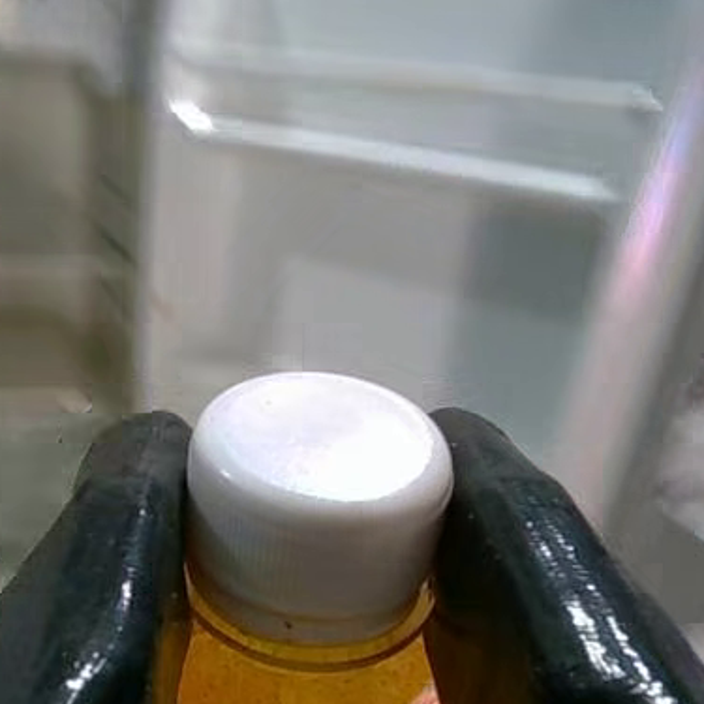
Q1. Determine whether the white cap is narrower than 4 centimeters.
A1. yes

